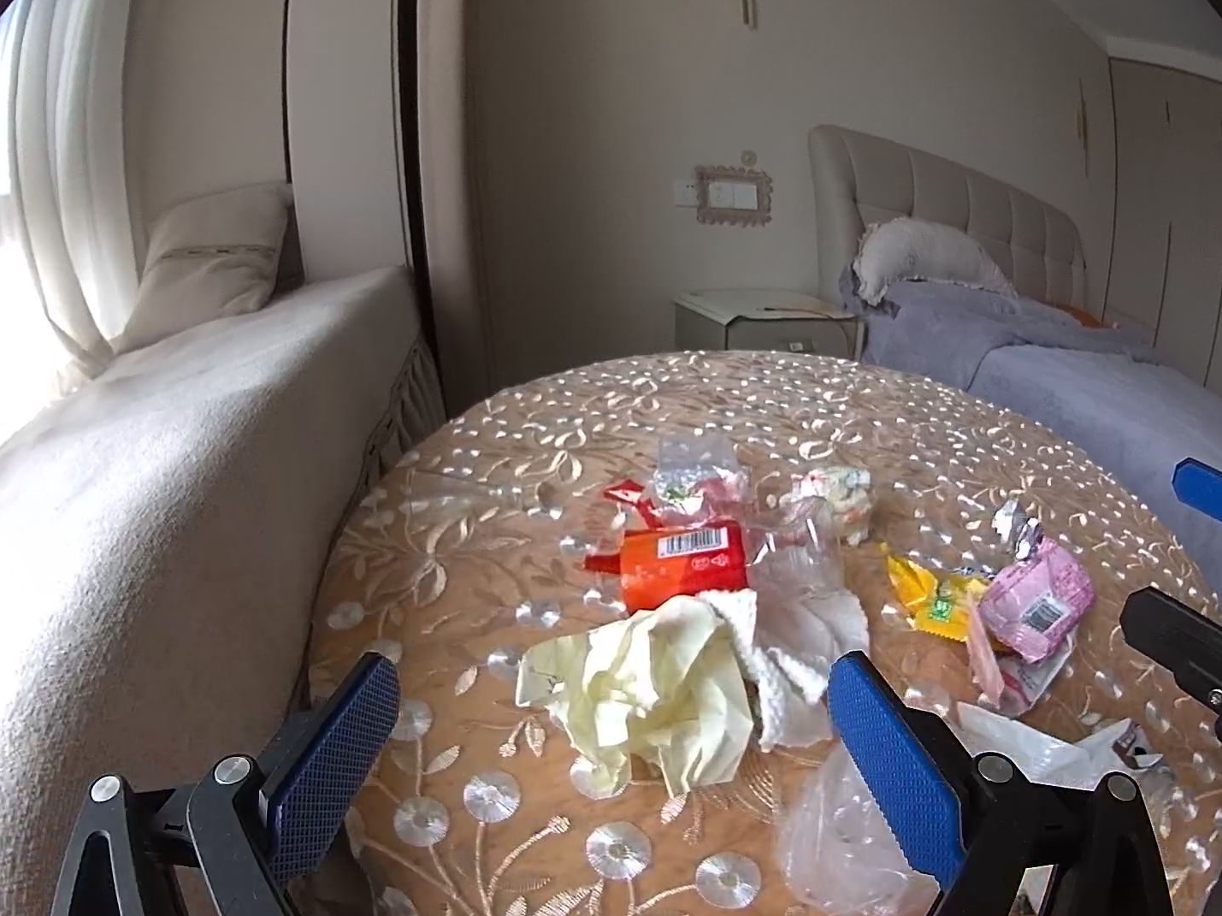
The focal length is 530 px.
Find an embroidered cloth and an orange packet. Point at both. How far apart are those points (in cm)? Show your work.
Embroidered cloth: at (522, 886), depth: about 15.8 cm
Orange packet: at (676, 565), depth: about 22.4 cm
Offset across the image: about 13.1 cm
Depth offset = 22.4 - 15.8 = 6.6 cm
Total distance = sqrt(offset across the image^2 + depth offset^2) = sqrt(13.1^2 + 6.6^2) = 14.7 cm
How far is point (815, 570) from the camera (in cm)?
28.4
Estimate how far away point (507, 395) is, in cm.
54.5
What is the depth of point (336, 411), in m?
0.412
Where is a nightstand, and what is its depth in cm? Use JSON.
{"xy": [762, 322], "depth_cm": 130.3}
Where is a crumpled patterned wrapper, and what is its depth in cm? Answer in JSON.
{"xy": [839, 497], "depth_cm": 30.1}
